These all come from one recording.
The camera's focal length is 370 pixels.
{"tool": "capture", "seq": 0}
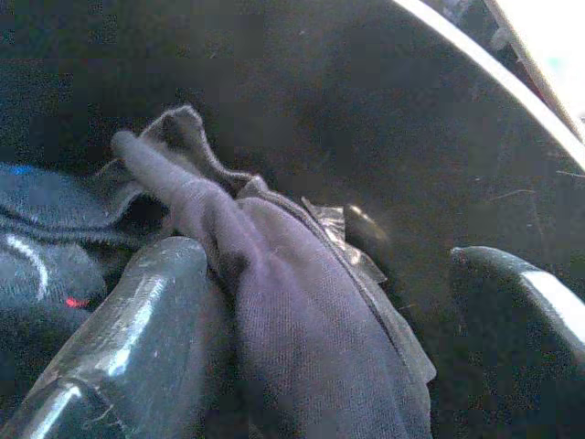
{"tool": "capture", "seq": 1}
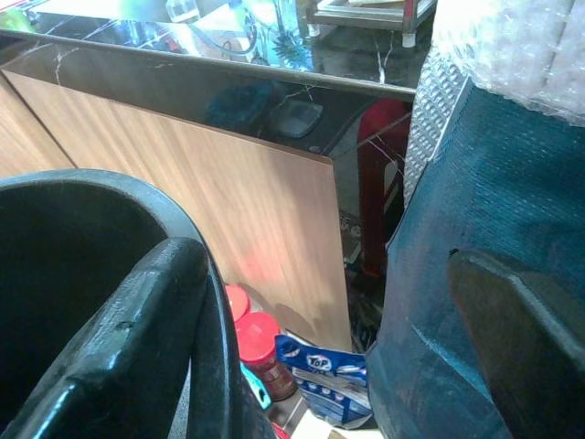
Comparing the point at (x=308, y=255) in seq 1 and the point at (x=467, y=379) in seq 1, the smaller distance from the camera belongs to the point at (x=467, y=379) in seq 1.
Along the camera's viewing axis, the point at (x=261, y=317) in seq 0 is 114 mm out.
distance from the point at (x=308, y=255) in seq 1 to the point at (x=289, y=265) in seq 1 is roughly 73 mm
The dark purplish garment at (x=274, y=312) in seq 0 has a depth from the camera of 115 mm.
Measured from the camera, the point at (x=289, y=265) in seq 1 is 690 mm away.
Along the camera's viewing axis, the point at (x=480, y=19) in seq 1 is 134 mm out.
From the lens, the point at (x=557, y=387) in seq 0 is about 65 mm away.
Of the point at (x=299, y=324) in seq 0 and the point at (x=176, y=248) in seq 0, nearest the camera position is the point at (x=176, y=248) in seq 0.
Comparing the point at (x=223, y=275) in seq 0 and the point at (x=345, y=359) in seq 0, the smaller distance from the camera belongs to the point at (x=345, y=359) in seq 0.
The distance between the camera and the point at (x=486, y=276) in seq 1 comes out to 83 mm.
